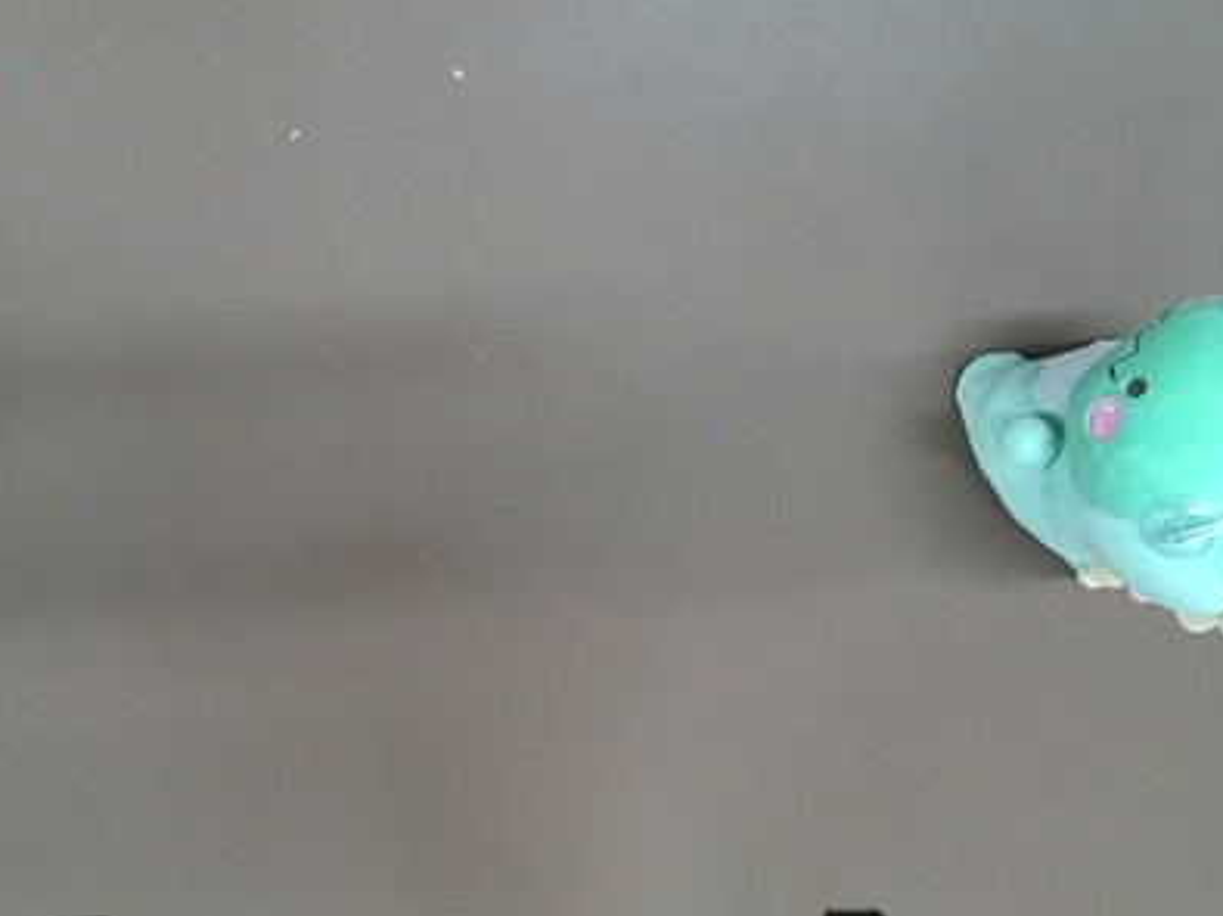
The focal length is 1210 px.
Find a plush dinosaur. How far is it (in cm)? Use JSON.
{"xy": [1181, 461], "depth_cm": 44.5}
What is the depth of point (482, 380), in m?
0.611
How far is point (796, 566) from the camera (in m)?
0.638
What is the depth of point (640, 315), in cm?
60.1
